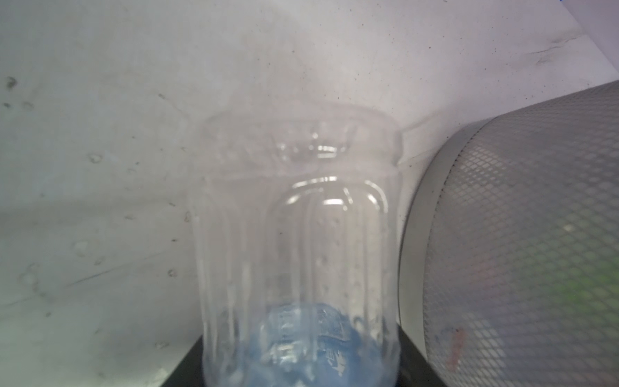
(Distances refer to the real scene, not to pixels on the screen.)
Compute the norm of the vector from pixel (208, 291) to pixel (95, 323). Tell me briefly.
Going straight from pixel (208, 291) to pixel (95, 323) covers 3.9 cm.

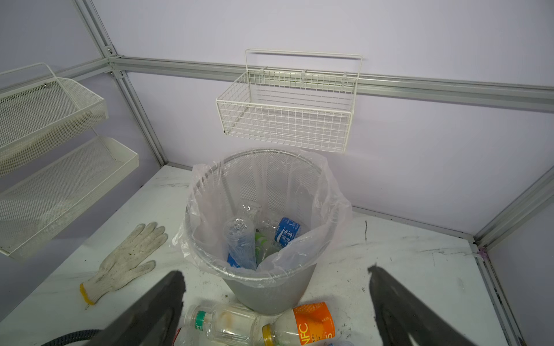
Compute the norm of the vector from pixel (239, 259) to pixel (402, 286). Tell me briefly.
Going straight from pixel (239, 259) to pixel (402, 286) covers 36.5 cm.

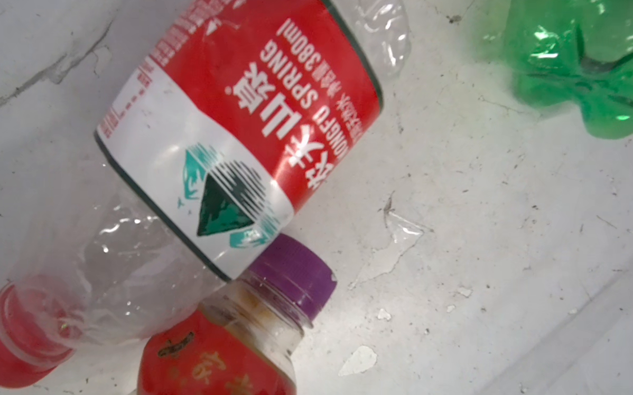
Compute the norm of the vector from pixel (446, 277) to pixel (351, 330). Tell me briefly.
Going straight from pixel (446, 277) to pixel (351, 330) covers 4.9 cm.

